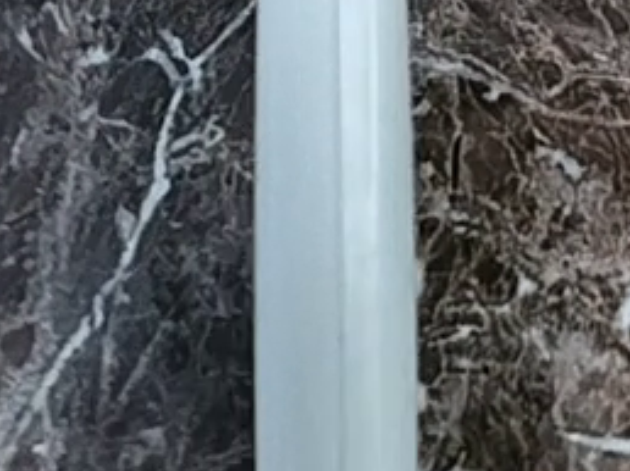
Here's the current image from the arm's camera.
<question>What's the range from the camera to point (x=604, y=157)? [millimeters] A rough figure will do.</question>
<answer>around 227 mm</answer>
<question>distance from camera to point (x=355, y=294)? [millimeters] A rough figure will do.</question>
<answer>around 82 mm</answer>
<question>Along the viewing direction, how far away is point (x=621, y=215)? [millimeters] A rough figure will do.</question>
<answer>around 221 mm</answer>
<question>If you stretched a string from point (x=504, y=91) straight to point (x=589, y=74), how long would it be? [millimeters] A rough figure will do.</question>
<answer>around 26 mm</answer>
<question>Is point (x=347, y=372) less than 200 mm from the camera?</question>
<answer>yes</answer>
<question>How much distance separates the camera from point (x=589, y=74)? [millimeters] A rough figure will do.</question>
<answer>around 236 mm</answer>
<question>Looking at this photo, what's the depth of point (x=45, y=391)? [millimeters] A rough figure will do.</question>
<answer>around 276 mm</answer>
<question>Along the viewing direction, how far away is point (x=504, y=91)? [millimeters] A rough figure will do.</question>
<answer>around 245 mm</answer>
